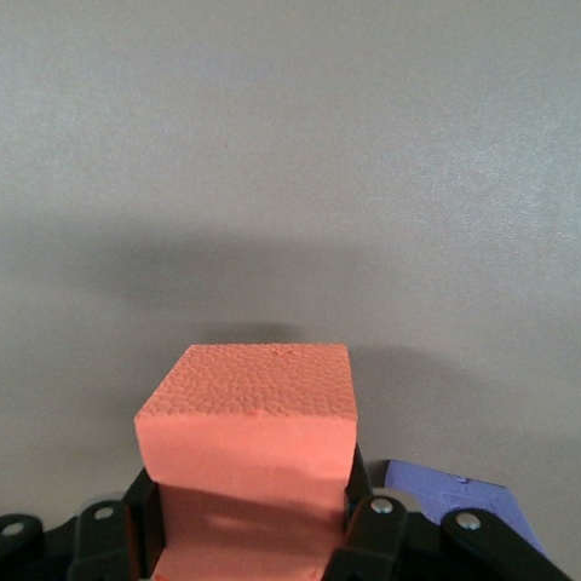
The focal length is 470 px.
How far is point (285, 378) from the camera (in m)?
0.140
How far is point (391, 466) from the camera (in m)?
0.225
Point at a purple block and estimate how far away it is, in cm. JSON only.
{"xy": [439, 493], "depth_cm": 21.0}
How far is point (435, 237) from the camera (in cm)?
21.2
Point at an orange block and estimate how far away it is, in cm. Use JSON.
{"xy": [246, 429], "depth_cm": 11.8}
